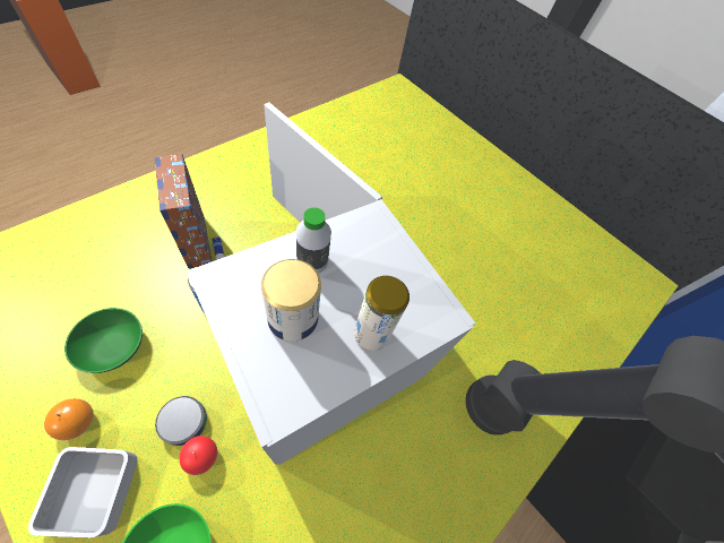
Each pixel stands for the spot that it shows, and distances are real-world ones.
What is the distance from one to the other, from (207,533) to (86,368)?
390 millimetres

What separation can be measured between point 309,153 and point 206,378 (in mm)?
515

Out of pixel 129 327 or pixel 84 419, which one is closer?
pixel 84 419

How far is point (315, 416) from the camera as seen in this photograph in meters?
0.488

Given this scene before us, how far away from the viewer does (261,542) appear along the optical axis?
64.4 cm

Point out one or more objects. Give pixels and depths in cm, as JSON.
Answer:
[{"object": "can", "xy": [380, 311], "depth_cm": 43.4}, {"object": "bottle", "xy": [313, 239], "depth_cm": 52.5}, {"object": "bowl", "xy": [103, 341], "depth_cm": 77.8}, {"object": "tray", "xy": [84, 493], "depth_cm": 64.3}]

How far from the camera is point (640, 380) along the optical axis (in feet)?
1.594

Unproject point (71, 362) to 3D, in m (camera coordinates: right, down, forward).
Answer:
(-0.556, 0.175, 0.714)

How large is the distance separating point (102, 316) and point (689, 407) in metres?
0.982

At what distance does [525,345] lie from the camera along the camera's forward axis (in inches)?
35.93

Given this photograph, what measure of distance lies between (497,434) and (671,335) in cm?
120.7

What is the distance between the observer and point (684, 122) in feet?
2.897

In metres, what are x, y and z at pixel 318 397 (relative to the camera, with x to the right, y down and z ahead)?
(-0.059, 0.170, 0.501)

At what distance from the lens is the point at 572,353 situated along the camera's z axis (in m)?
0.919

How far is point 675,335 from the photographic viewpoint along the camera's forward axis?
1.492 metres

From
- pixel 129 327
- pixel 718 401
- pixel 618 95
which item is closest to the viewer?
pixel 718 401

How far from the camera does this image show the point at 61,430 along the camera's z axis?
2.101 ft
